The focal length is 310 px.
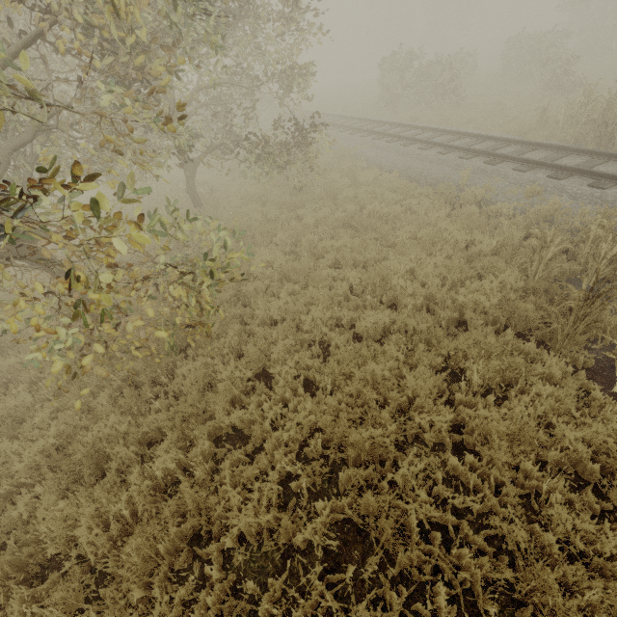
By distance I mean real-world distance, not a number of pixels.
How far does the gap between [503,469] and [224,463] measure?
11.4 feet

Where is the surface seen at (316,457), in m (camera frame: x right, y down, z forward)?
(0.11, 2.07, 4.30)

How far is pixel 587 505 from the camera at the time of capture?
3.45m

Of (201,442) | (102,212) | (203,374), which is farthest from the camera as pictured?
(102,212)

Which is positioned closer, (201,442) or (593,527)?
(593,527)

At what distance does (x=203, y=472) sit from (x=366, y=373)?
2641 millimetres

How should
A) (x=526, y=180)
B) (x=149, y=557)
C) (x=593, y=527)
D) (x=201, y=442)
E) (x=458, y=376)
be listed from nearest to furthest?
(x=593, y=527)
(x=149, y=557)
(x=201, y=442)
(x=458, y=376)
(x=526, y=180)

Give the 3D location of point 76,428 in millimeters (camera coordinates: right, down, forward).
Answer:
(-3866, 2002, 5145)

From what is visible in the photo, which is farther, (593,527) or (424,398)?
(424,398)

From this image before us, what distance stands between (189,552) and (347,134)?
17596 millimetres

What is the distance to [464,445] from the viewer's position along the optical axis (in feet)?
13.6

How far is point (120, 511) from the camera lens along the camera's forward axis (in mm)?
3705

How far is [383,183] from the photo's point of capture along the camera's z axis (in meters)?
11.0

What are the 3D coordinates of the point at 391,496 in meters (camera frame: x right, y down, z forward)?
(0.95, 2.14, 3.51)

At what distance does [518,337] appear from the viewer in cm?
539

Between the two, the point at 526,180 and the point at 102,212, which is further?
the point at 102,212

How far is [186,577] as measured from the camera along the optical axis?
350 centimetres

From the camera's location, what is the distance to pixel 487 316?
5645 mm

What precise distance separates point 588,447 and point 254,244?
812 cm

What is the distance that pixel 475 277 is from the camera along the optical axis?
21.3ft

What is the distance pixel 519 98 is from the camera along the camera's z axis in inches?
731

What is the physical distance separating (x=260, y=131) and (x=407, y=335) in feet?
29.1

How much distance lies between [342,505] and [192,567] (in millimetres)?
1872
